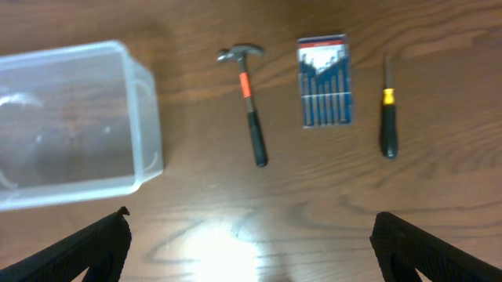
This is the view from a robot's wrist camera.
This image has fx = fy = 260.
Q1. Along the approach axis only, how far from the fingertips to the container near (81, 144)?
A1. 29.1 cm

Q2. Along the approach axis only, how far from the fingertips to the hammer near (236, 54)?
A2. 32.7 cm

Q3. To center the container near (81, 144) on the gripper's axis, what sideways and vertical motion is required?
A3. left by 27.0 cm / down by 10.4 cm

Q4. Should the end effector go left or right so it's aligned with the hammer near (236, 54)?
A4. left

